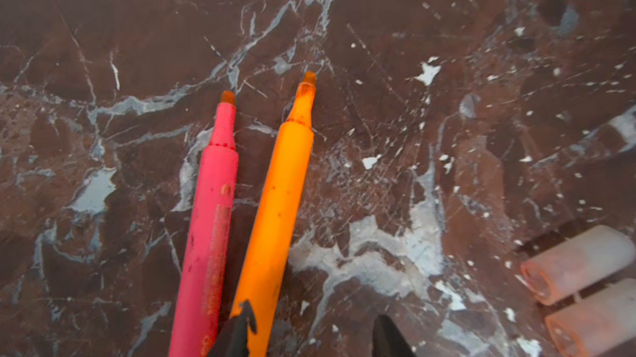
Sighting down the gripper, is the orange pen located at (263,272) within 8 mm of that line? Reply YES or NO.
NO
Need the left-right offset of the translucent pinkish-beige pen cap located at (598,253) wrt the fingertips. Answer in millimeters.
Seen from the wrist camera, the translucent pinkish-beige pen cap located at (598,253) is offset from the fingertips by 106 mm to the right.
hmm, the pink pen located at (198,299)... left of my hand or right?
Relative to the gripper, the pink pen located at (198,299) is on the left.
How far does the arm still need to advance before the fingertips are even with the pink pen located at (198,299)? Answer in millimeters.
Counting only the direction the gripper points, the pink pen located at (198,299) is ahead of the jaw tips by 24 mm.
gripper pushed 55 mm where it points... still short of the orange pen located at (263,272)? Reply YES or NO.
NO
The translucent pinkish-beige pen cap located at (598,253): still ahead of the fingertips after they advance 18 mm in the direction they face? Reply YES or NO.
YES
